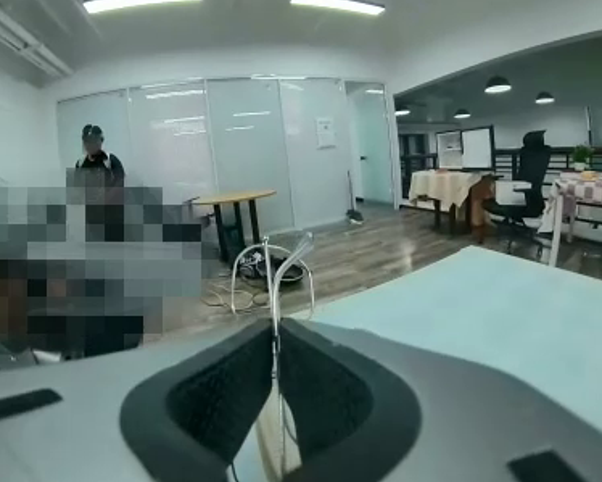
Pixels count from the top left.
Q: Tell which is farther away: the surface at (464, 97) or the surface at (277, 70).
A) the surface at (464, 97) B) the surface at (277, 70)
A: A)
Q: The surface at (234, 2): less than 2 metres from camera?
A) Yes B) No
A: B)
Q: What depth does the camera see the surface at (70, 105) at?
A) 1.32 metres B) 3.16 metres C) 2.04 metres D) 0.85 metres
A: C)
